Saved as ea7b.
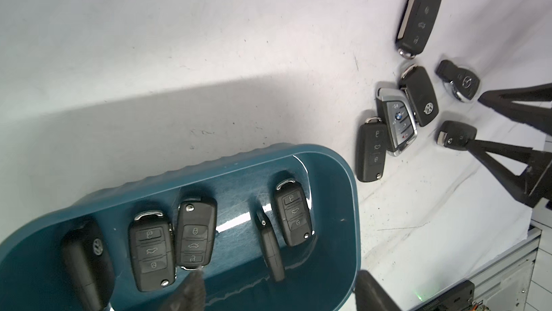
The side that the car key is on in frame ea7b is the left.
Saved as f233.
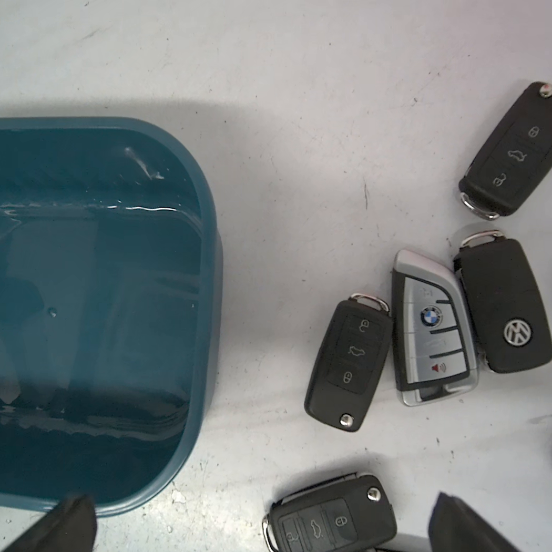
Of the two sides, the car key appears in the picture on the right.
